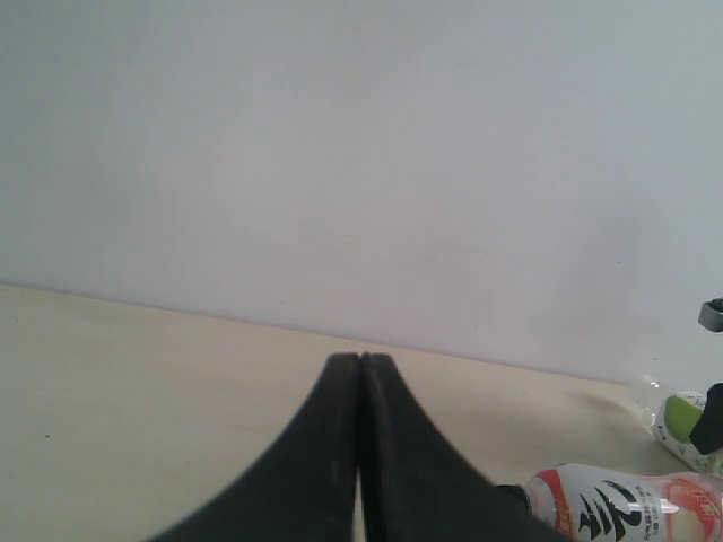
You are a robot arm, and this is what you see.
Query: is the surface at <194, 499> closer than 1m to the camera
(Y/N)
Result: Y.
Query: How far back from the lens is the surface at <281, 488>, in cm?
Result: Estimated at 6.9cm.
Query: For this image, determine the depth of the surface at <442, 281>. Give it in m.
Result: Around 0.697m.
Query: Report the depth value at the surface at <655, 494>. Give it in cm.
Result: The surface at <655, 494> sits about 41.9cm away.
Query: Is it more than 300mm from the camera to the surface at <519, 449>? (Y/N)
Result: Y.
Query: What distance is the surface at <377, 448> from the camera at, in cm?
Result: Estimated at 8.1cm.
